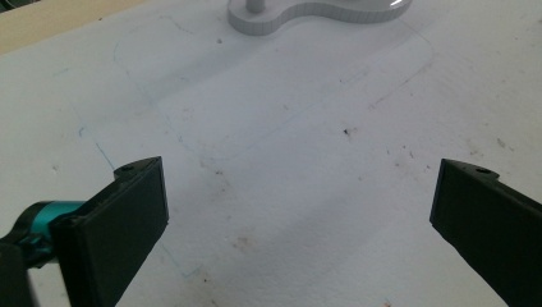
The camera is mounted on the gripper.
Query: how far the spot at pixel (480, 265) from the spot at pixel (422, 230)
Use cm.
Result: ~14.4 cm
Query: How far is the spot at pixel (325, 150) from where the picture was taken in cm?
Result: Estimated at 23.3 cm.
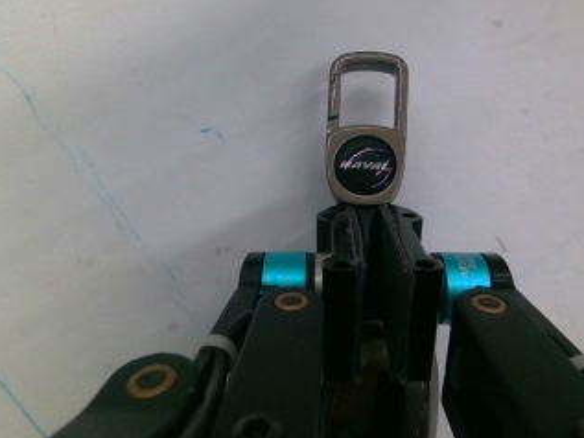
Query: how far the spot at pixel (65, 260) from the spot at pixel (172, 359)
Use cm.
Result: ~7.4 cm
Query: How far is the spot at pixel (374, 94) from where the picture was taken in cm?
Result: Estimated at 12.1 cm.
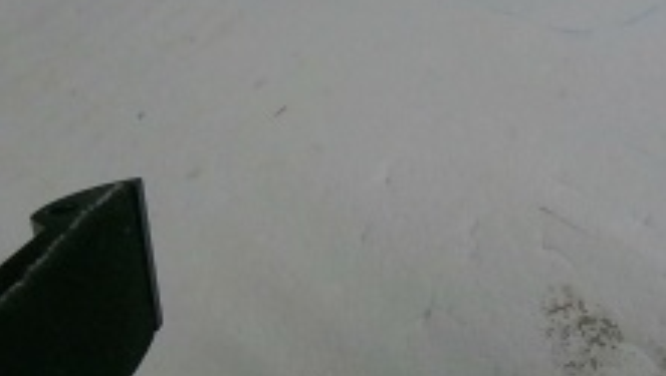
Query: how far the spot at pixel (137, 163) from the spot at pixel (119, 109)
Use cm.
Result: ~2.5 cm
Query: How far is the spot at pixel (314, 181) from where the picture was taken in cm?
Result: Estimated at 18.4 cm.
